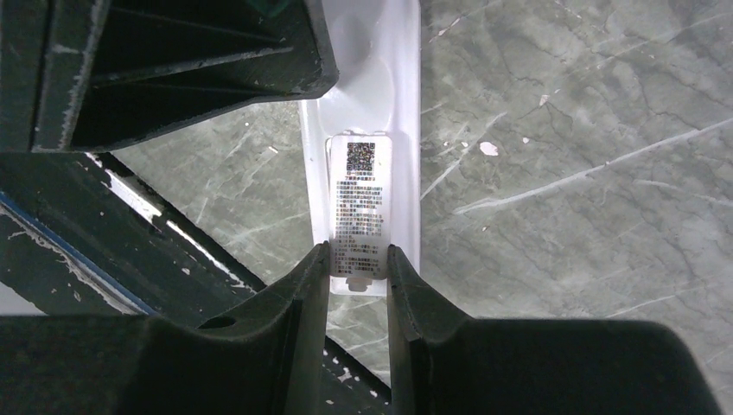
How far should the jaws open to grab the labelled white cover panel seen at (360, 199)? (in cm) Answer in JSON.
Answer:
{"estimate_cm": 2.3}
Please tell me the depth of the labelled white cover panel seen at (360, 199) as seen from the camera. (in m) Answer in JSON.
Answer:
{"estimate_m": 0.143}
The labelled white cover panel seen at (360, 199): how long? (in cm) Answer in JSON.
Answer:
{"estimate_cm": 5.5}
